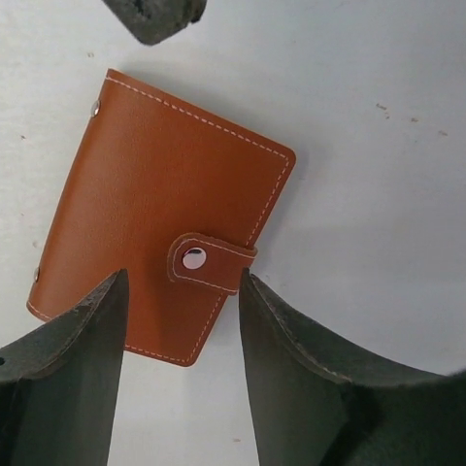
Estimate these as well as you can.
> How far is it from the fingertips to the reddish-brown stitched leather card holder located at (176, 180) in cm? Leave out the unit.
3.8
